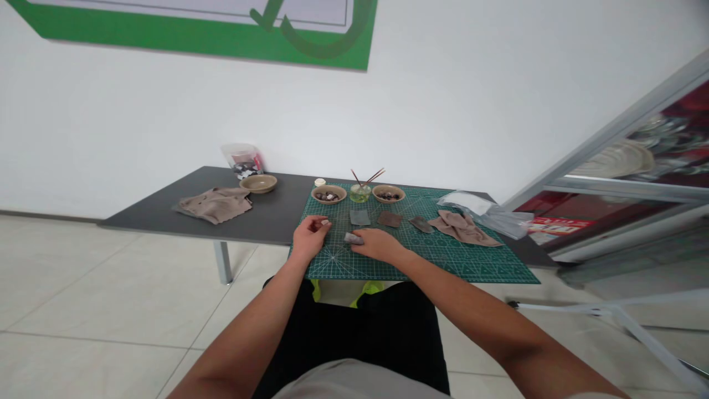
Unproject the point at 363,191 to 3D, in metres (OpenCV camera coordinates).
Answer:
(0.041, -0.041, 0.585)

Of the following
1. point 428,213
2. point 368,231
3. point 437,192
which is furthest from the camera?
point 437,192

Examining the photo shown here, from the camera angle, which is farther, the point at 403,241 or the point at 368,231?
the point at 403,241

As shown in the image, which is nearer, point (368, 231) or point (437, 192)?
point (368, 231)

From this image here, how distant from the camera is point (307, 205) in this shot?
21.93 inches

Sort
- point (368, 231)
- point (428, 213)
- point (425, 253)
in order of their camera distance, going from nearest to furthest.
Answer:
point (368, 231)
point (425, 253)
point (428, 213)

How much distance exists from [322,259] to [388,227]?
21.8cm

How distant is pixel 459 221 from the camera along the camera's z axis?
51.8 cm

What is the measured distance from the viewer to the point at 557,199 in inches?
56.26

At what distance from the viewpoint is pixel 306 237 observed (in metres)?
0.385

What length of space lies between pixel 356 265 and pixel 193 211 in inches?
19.22

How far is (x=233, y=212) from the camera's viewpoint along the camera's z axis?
0.502 metres

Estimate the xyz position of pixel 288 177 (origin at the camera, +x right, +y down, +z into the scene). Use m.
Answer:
(-0.242, -0.117, 0.665)

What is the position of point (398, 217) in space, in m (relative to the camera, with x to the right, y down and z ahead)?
(0.149, 0.072, 0.548)

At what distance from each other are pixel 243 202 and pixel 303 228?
0.274 m

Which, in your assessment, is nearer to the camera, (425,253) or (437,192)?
(425,253)

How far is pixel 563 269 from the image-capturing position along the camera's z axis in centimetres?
130.8

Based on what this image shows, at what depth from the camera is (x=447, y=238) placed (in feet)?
1.616

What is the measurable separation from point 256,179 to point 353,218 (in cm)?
38.0

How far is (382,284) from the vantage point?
37.96 inches

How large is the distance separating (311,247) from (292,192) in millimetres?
356

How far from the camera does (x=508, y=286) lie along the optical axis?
1098mm

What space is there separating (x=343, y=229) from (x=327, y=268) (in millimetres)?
135
